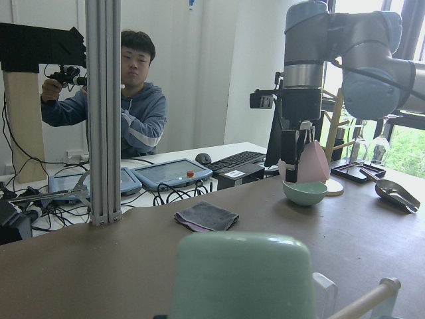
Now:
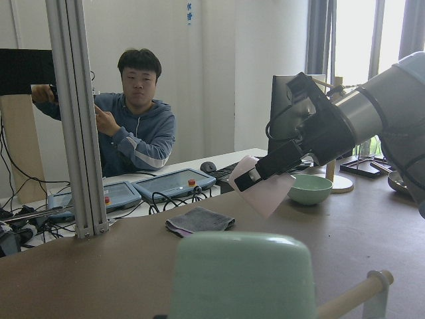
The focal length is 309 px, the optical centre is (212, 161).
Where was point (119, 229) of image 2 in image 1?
[130, 219]
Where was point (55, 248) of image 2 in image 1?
[72, 234]
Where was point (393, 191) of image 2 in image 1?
[378, 197]
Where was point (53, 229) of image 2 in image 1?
[57, 212]
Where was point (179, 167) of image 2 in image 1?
[175, 157]
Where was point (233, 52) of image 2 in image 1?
[231, 43]
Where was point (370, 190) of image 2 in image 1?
[358, 195]
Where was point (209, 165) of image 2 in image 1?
[205, 156]
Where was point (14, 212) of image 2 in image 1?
[18, 193]
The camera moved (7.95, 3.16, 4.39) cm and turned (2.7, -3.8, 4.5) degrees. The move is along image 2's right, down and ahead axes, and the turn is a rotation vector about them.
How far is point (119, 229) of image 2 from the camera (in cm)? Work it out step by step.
In image 1: (130, 219)
Lens distortion: small
Without the rotation = (130, 219) rotated by (-2.7, 3.8, -4.5) degrees = (156, 239)
Shift in x = 156 - 119 = 37 px
Pixels from centre = 156 - 212 = -56 px
Depth = (focal length * move right - pixels from centre * move ahead) / shift = (309 * 7.95 - (-56) * 4.39) / 37 = (2456.55 - (-245.84)) / 37 = 2702.39 / 37 = 73.0 cm
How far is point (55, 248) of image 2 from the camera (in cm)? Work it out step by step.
In image 1: (72, 234)
Lens distortion: small
Without the rotation = (72, 234) rotated by (-2.7, 3.8, -4.5) degrees = (101, 257)
Shift in x = 101 - 55 = 46 px
Pixels from centre = 101 - 212 = -111 px
Depth = (focal length * move right - pixels from centre * move ahead) / shift = (309 * 7.95 - (-111) * 4.39) / 46 = (2456.55 - (-487.29)) / 46 = 2943.84 / 46 = 64.0 cm
